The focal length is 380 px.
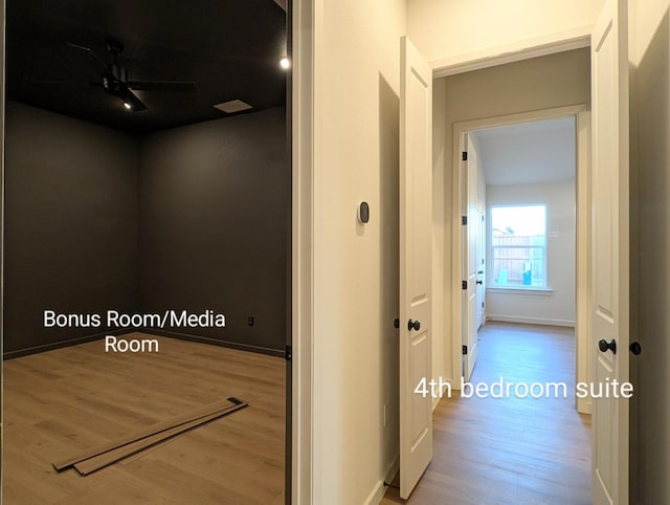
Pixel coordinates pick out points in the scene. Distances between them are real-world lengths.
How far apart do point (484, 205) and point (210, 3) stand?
17.4 feet

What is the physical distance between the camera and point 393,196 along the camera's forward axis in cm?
235

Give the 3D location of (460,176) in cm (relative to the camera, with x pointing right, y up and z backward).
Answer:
(117, 71, -360)

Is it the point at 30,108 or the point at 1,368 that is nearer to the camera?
the point at 1,368

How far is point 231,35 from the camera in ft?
10.0

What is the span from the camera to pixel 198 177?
530 cm

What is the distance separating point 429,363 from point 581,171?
2.08 m

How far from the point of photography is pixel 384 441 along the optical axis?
220cm

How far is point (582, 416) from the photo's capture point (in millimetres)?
3064

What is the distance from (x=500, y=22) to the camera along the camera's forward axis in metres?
2.32

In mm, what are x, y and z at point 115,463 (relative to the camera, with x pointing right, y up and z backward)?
(-1354, -1303, -2375)

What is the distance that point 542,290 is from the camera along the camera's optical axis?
269 inches

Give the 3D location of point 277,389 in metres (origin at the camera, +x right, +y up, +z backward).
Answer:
(-0.54, -1.29, -3.63)

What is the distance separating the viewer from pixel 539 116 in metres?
3.27

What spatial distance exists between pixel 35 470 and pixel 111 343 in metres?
3.26

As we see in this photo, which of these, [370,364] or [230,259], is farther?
[230,259]

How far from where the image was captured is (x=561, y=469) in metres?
2.34

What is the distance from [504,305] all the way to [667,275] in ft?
19.7

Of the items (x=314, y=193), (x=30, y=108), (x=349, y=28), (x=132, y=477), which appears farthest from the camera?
(x=30, y=108)

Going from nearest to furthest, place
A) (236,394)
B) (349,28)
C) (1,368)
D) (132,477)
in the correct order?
(1,368) → (349,28) → (132,477) → (236,394)

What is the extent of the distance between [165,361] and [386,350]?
326cm

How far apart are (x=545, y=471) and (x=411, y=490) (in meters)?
0.87

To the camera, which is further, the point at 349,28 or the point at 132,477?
the point at 132,477
